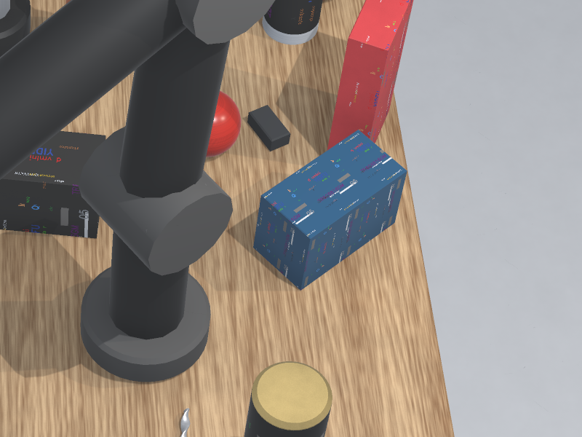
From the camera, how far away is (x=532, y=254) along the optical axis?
3.018 m

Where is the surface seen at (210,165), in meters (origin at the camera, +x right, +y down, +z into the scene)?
(-0.077, -0.051, 1.864)

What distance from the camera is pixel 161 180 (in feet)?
4.996

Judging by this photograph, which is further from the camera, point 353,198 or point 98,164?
point 353,198

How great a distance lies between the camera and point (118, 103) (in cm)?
190.0

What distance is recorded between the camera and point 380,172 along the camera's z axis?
5.830 ft

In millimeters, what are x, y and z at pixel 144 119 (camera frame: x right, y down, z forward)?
(-112, -76, 1484)

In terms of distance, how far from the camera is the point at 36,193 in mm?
1745

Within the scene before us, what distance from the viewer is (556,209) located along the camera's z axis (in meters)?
3.080

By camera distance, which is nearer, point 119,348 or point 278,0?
point 119,348

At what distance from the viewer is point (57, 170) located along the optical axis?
1742mm

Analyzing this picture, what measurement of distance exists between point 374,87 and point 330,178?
9.4 centimetres

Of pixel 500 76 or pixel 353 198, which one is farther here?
pixel 500 76

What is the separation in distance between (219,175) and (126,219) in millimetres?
315

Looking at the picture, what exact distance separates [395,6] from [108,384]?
43.2 centimetres

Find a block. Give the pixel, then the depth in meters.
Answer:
(268, 127), 1.878 meters

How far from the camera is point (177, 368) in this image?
5.568ft

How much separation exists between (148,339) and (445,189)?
145.0 cm
